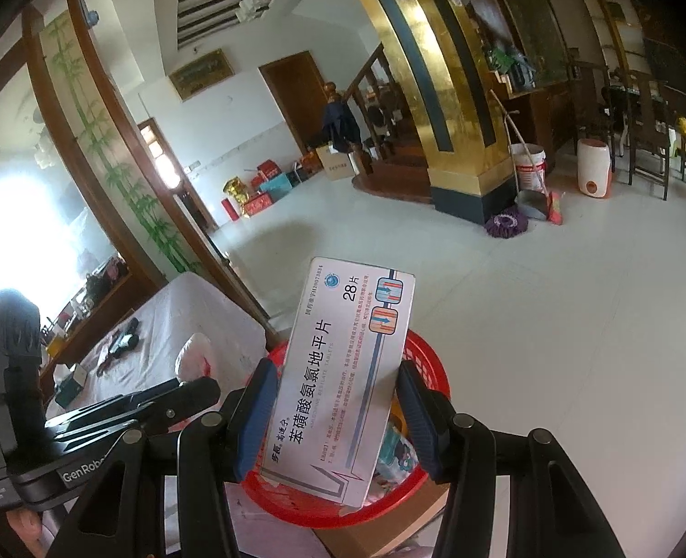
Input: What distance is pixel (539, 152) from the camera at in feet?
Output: 4.8 feet from the camera.
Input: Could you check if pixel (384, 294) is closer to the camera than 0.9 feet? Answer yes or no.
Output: Yes
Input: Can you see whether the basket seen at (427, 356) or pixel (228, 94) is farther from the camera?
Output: It's pixel (228, 94).
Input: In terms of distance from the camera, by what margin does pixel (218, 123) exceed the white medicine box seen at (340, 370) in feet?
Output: It's 11.4 feet deeper.
